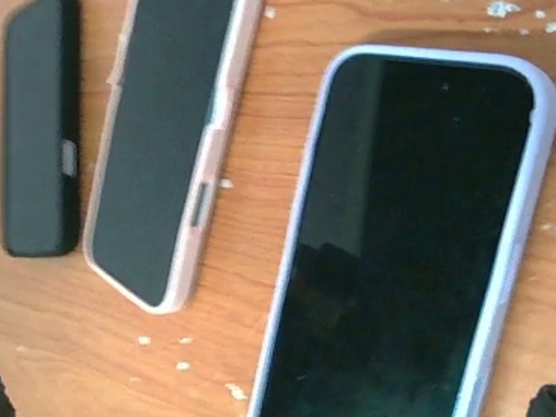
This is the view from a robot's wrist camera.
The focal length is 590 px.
Q1. Depth-wise, which is further back, the spot at (270, 148) or the spot at (122, 282)? Use a full sentence.
A1. Given the spot at (270, 148) and the spot at (122, 282), the farther one from the lens is the spot at (122, 282).

Q2. Distance of the spot at (3, 116) from the lens? Roughly is fine. Use a full sentence.
A2. The distance from the camera to the spot at (3, 116) is 360 mm.

Q3. The spot at (122, 194) is how far from the camera? Roughly is fine. Use a full sentence.
A3. From the viewpoint of this photo, the spot at (122, 194) is 275 mm away.

Q4. Could you check which is nearer to the camera, the spot at (273, 36) or the spot at (76, 318)? Use a full sentence.
A4. Weighing the spot at (273, 36) against the spot at (76, 318) for camera distance, the nearer is the spot at (273, 36).

